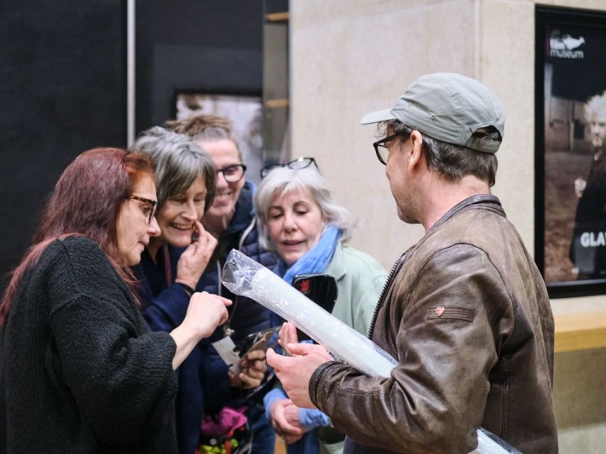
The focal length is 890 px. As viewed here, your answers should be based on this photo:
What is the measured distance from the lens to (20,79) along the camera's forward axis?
14.9 feet

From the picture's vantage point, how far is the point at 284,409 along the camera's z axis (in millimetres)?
3053

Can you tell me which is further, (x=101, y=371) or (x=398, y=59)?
(x=398, y=59)

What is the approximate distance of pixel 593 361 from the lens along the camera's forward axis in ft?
12.2

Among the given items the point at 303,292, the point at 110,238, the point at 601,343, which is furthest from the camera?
the point at 601,343

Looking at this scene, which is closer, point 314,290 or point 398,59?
point 314,290

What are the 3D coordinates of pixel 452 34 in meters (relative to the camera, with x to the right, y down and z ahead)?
(0.59, -0.76, 3.49)

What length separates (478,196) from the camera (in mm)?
1910

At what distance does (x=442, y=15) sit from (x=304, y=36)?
86 cm

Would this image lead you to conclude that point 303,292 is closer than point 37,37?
Yes

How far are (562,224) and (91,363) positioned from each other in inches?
86.7

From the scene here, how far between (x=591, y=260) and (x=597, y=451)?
0.81 meters

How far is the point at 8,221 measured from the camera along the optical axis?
180 inches

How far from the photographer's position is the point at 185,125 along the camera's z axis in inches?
140

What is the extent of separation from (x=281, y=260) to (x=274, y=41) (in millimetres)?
1359

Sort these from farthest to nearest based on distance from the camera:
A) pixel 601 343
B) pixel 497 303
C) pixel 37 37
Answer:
pixel 37 37 > pixel 601 343 > pixel 497 303

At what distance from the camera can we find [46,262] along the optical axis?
2.14 metres

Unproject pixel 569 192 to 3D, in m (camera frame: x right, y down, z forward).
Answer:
(1.08, -0.14, 3.60)

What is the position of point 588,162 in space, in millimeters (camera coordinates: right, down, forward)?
(1167, -265, 3627)

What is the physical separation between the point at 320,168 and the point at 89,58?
4.78ft

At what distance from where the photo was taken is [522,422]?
1.85 meters

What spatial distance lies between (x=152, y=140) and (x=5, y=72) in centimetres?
180

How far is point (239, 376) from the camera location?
3.13 meters
